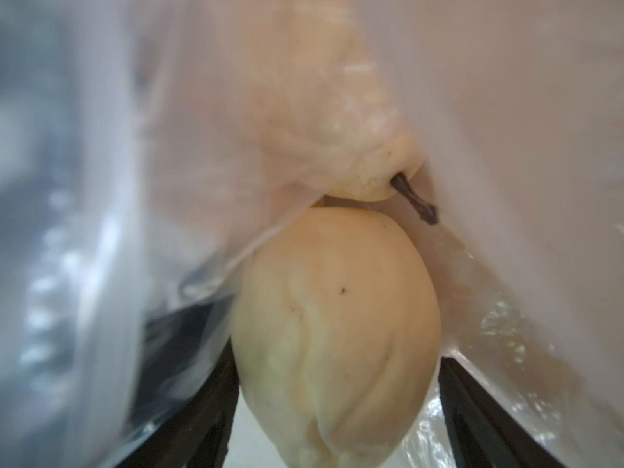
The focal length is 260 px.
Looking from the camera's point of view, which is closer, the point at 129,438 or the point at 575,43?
the point at 575,43

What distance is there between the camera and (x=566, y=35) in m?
0.071

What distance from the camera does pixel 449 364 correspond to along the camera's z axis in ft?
0.297

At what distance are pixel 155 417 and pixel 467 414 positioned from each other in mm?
103

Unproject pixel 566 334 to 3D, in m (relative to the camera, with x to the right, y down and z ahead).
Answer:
(0.084, 0.031, 0.079)

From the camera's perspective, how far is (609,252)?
71 mm

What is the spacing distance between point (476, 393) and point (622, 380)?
0.142 feet

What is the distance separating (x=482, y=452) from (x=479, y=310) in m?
0.042

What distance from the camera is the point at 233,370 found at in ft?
0.306

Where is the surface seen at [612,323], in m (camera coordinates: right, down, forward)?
(0.091, 0.026, 0.072)

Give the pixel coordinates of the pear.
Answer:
[335,323]

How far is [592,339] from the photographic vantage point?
0.075 meters

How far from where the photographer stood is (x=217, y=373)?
0.092 metres

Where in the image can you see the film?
[568,163]

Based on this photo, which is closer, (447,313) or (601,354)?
(601,354)

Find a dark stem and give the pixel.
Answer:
[413, 197]

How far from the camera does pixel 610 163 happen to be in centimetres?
6.8

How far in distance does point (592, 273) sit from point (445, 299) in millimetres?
46

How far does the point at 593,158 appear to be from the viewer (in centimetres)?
7.1
